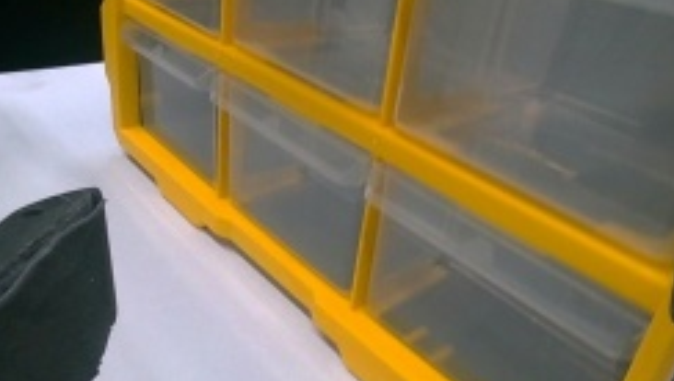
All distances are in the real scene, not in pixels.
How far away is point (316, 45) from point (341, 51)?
0.017m

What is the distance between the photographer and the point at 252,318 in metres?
0.314

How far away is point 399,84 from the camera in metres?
0.234

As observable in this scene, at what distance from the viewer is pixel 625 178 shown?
0.175m

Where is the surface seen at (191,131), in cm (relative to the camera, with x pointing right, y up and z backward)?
(-9.3, 3.8, -38.4)

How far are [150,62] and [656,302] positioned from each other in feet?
1.111

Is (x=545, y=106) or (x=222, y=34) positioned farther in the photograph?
(x=222, y=34)

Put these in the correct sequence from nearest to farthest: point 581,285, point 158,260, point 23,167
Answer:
point 581,285
point 158,260
point 23,167

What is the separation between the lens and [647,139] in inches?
6.62

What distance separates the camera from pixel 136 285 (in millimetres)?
327

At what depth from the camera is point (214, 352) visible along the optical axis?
11.44 inches

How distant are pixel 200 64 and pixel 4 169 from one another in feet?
0.598

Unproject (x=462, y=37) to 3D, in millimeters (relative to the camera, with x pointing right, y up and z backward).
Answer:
(44, 53, -207)

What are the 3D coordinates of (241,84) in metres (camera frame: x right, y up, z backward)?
(-0.050, 0.055, -0.311)

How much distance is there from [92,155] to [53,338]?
15.89 inches

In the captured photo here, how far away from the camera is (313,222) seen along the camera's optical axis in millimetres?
305

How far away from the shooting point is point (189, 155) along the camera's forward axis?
393mm

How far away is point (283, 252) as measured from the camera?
12.85 inches

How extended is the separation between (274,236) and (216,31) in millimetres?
117

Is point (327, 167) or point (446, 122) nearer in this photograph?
point (446, 122)

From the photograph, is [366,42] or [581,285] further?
[366,42]

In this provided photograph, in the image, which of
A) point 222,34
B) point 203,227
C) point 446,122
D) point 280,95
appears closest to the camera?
point 446,122

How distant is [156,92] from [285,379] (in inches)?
8.84
